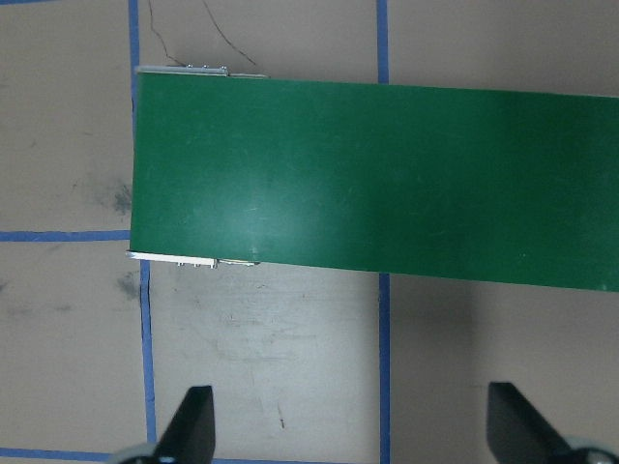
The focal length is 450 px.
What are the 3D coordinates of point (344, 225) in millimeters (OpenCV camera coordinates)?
(26, -5, 368)

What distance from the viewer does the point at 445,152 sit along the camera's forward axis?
1.191ft

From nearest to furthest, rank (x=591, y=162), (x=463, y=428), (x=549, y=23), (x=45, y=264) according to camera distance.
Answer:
(x=591, y=162)
(x=549, y=23)
(x=463, y=428)
(x=45, y=264)

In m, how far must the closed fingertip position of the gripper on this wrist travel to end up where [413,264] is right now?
0.218

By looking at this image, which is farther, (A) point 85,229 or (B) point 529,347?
(A) point 85,229

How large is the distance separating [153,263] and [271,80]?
221 mm

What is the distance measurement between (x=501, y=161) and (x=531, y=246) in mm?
73

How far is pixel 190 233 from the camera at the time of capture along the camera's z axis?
0.377 m

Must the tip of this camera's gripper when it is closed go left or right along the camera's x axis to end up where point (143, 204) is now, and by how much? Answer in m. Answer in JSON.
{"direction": "left", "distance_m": 0.156}

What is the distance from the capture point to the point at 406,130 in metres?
0.364

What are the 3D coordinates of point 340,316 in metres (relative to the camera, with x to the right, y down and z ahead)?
(0.027, 0.084, 0.441)

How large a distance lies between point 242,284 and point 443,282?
0.197 meters

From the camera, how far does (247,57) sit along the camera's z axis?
0.435 metres

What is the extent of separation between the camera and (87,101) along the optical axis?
0.453 meters

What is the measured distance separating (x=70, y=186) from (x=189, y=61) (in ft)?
0.581

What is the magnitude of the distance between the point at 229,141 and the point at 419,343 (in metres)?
0.260

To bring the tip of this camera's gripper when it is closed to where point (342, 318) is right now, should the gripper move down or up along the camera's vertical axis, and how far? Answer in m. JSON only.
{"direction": "down", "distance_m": 0.028}

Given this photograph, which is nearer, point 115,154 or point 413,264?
point 413,264

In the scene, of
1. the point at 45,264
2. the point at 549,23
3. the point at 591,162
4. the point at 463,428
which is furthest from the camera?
the point at 45,264

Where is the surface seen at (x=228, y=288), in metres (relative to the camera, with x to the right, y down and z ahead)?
(-0.086, 0.058, 0.450)

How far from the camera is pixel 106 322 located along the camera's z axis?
0.464 meters

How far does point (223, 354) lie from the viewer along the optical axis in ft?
1.491

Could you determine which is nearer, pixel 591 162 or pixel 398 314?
pixel 591 162

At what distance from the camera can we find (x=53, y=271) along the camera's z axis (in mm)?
466

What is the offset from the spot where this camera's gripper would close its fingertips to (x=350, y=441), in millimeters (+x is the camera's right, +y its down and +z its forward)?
(25, 152, 287)

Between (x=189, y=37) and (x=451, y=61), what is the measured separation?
254 millimetres

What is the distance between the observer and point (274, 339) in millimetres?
449
